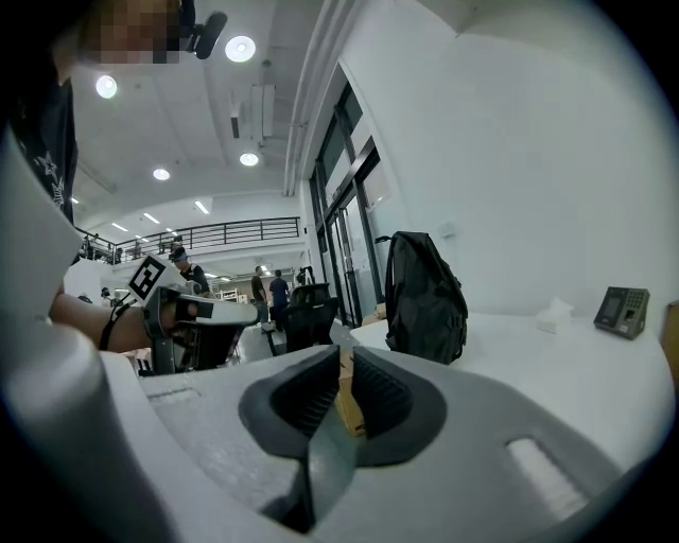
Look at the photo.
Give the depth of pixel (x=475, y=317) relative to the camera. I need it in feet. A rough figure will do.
2
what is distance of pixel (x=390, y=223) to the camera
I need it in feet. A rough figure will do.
7
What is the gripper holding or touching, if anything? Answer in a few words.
A thin yellow-brown object with a flat grey part
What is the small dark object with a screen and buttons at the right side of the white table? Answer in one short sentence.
It is an electronic device with a keypad, which looks like a time clock or access terminal.
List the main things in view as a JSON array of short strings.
["gripper", "black backpack", "white table", "small dark device with a screen and keypad", "white tissue", "black office chair", "people", "black-and-white square marker", "glass doors", "ceiling lights", "balcony railing"]
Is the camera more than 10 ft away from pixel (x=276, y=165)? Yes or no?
Yes.
